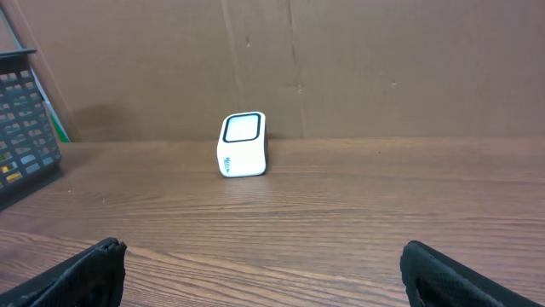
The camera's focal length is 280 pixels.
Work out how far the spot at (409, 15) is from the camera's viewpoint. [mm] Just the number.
486

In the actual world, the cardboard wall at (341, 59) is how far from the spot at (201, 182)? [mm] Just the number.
369

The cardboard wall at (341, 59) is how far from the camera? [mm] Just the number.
553

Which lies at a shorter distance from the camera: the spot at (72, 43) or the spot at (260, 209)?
spot at (260, 209)

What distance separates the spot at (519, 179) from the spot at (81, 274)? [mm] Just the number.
527

